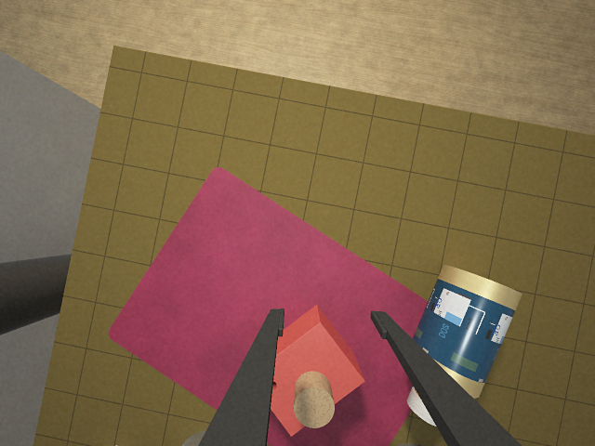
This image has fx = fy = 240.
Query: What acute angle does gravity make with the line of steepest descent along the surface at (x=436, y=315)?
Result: 16 degrees
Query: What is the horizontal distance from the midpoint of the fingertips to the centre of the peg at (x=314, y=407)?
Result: 91 millimeters
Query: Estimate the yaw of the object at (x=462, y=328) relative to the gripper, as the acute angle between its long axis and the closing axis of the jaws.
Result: 69 degrees
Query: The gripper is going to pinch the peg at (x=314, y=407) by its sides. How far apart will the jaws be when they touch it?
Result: 32 millimeters
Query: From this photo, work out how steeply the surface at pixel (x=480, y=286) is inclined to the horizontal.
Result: 33 degrees
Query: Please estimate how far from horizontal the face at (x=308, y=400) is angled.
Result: 0 degrees
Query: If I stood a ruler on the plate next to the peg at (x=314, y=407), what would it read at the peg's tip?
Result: 21 millimeters
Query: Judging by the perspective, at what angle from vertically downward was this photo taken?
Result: 1 degree
